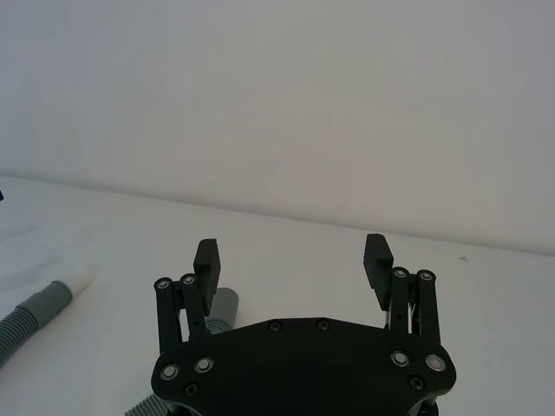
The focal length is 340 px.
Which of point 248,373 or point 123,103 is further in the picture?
point 123,103

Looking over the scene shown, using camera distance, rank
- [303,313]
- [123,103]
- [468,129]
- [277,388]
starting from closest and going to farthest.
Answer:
[277,388], [303,313], [468,129], [123,103]

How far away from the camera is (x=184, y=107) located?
48.5 cm

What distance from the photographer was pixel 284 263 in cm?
41.5

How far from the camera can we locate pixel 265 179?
0.513 meters

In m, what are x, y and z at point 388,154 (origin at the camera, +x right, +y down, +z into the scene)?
(0.145, -0.071, 0.453)

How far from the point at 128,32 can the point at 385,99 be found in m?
0.348

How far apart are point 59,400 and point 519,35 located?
555mm

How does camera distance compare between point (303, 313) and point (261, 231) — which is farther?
point (261, 231)

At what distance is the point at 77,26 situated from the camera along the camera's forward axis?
459mm

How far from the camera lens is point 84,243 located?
446 millimetres

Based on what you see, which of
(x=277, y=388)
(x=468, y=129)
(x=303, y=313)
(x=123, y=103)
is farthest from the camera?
(x=123, y=103)

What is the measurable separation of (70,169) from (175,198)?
19.7cm

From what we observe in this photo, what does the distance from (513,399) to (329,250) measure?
0.756 ft

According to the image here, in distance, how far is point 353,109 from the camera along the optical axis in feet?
1.416

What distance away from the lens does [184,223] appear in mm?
498

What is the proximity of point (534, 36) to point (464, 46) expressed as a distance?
0.068 metres

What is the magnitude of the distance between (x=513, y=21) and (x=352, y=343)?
41.0 cm

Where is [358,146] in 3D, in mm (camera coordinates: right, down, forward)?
(106, -82, 455)

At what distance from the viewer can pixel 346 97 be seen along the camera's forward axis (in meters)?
0.426

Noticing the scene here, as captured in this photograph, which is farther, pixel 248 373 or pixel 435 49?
pixel 435 49

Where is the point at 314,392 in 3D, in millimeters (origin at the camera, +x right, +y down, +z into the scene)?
(10, 54, 99)

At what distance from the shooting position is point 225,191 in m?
0.541
